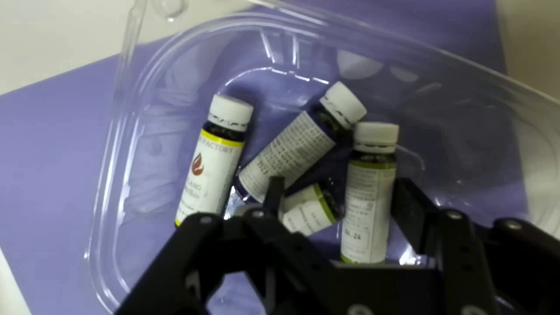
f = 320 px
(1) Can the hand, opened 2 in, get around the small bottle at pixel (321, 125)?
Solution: Yes
